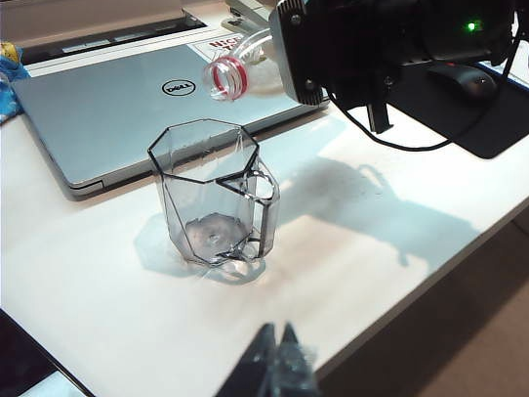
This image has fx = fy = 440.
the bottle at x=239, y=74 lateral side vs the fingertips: left
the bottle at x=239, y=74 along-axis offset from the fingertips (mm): 265
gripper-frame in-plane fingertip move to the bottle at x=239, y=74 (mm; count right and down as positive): (-56, 26)
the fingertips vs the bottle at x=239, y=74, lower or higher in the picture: lower
